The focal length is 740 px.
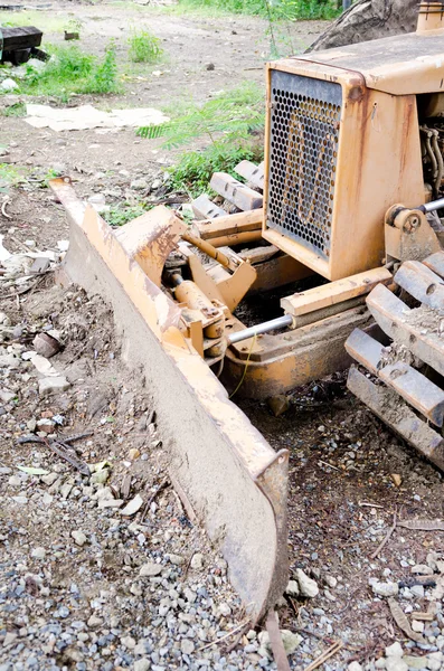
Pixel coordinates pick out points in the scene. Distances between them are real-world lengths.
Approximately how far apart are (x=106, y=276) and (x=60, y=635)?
6.13 ft

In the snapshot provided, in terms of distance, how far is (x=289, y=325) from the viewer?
135 inches

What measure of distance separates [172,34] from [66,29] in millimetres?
2067

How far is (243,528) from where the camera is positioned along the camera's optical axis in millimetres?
2572

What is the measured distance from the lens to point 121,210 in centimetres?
635

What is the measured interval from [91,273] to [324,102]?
159cm

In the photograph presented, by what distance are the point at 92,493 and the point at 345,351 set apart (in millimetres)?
1339

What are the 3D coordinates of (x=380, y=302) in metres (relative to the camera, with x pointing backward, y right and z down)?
(-3.12, 0.67, -0.14)

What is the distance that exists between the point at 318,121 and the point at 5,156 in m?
5.26

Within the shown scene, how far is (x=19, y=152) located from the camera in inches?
311

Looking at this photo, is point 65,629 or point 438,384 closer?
point 65,629

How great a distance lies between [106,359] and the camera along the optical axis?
3.71 meters

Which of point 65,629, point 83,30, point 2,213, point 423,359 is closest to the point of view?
point 65,629

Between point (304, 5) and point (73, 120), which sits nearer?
point (73, 120)

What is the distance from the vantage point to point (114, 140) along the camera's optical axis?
846 centimetres

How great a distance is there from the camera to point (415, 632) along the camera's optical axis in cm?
256

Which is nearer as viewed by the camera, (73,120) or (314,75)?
(314,75)

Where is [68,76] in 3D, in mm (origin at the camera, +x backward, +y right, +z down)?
(-10883, -2254, -3808)

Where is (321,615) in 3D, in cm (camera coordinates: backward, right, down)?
(-260, 35, 98)

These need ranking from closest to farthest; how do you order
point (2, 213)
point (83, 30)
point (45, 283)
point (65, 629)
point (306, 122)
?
point (65, 629), point (306, 122), point (45, 283), point (2, 213), point (83, 30)

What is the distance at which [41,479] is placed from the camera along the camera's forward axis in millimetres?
3139

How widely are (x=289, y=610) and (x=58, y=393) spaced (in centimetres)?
167

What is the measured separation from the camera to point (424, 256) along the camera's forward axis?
344 centimetres
